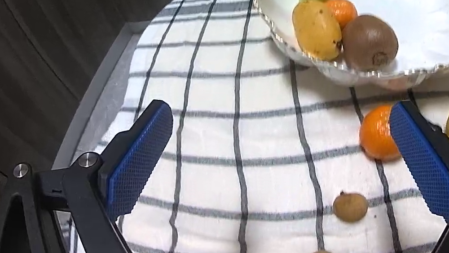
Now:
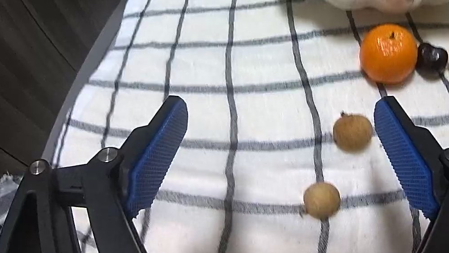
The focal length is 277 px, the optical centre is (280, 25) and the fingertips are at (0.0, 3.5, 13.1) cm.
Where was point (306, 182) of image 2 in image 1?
[309, 249]
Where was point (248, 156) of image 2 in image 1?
[257, 225]
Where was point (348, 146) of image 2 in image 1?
[346, 218]
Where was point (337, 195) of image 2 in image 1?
out of view
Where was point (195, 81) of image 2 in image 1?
[206, 152]
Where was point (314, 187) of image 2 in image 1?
out of view
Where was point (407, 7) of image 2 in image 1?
[409, 86]
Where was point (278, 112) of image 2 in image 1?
[284, 185]
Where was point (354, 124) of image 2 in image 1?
[352, 203]
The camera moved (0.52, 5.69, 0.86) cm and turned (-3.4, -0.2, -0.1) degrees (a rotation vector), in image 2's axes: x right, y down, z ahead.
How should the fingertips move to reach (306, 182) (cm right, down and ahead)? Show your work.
Match in image 1: (309, 249)
Lens distortion: too large to triangulate
Estimated depth ~ 16.1 cm
Right of the camera ~ 1.7 cm
Down from the camera ~ 10.4 cm
From the fingertips = (right, down, depth) - fingertips = (1.7, 10.4, 16.1) - (0.0, 3.5, 13.1) = (1.7, 6.9, 3.0) cm
Would closing now pinch that exact spot? no
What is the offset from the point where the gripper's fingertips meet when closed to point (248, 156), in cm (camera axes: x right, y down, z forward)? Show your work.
Match in image 1: (257, 225)
Lens distortion: too large to triangulate
Estimated depth ~ 18.0 cm
Right of the camera ~ -2.3 cm
Down from the camera ~ 9.3 cm
From the fingertips = (right, down, depth) - fingertips = (-2.3, 9.3, 18.0) - (0.0, 3.5, 13.1) = (-2.3, 5.8, 4.9) cm
Would closing now pinch that exact spot? no
